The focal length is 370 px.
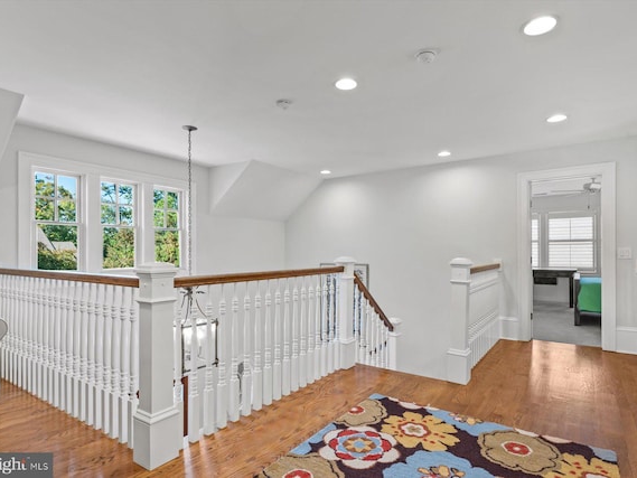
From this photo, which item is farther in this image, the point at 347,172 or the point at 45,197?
the point at 347,172

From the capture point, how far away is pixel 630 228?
4.14 m

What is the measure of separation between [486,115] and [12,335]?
16.0ft

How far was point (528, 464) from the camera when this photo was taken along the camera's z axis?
2.01 metres

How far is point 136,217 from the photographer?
522 centimetres

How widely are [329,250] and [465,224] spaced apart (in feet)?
8.09

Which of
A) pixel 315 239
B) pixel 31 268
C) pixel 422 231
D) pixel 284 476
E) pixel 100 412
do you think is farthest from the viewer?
pixel 315 239

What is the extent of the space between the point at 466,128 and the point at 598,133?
1.54 m

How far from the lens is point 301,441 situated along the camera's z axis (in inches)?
89.8

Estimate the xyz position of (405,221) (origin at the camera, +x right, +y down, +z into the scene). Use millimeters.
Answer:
(1417, -290, 5950)

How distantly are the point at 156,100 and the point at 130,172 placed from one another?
79.4 inches

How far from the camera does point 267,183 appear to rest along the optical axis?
19.8ft

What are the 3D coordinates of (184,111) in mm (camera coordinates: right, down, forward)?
(-1267, -1209, 3574)

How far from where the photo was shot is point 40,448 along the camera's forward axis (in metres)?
2.29

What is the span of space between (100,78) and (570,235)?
879cm

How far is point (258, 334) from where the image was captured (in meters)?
2.74

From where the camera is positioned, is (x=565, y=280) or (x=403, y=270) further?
(x=565, y=280)

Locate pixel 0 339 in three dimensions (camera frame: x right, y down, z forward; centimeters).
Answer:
(-245, 78, 298)

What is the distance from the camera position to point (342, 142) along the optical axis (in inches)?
181

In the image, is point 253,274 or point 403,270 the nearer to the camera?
point 253,274

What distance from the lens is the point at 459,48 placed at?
238 centimetres

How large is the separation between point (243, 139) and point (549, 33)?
324 cm

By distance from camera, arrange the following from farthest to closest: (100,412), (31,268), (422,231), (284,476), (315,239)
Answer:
(315,239), (422,231), (31,268), (100,412), (284,476)
